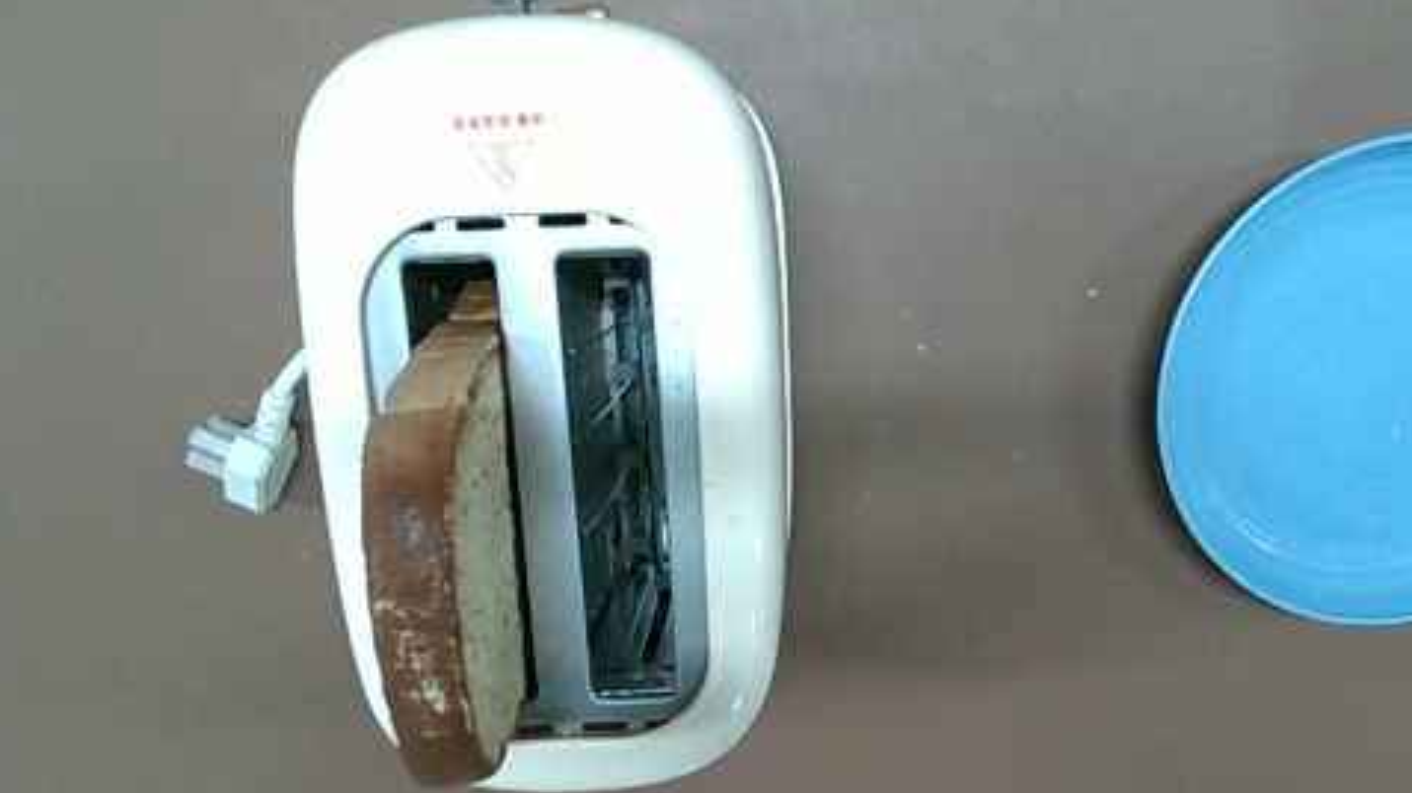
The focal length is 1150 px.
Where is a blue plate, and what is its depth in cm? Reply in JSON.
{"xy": [1404, 389], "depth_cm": 47.4}
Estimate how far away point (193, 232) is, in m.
0.460
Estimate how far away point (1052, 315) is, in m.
0.471
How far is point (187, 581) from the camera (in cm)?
49.8
